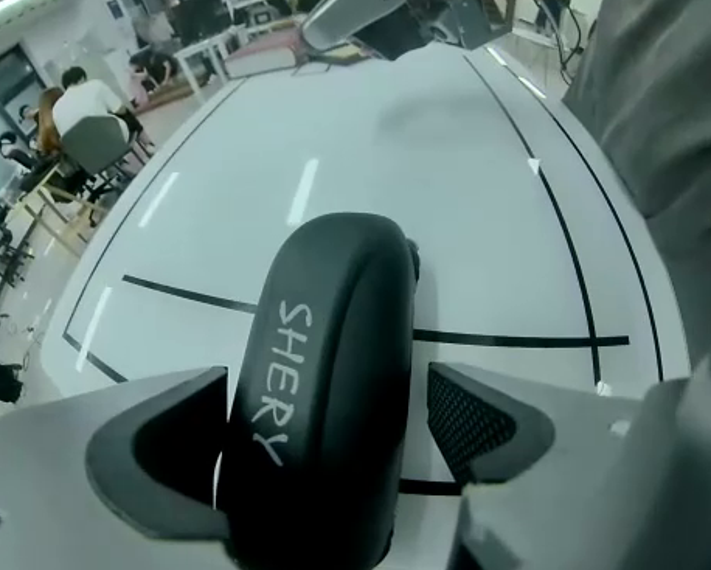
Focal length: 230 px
I need to know if the surface at (398, 247) is closer than 20 centimetres to the camera. (Y/N)
Y
Which is farther away in this picture, the case at (326, 348) or the surface at (513, 246)?
The surface at (513, 246)
How far away does the surface at (404, 280) sit from the point where this was shot? Report lengths in centimeters. Roughly is fine.
Around 9 centimetres
what depth is the surface at (516, 162) at
Report lengths in centimeters. Roughly is fine.
Around 18 centimetres
Quick one: depth of the surface at (537, 165)? Report lengths in centimeters. Roughly is fine.
Around 18 centimetres
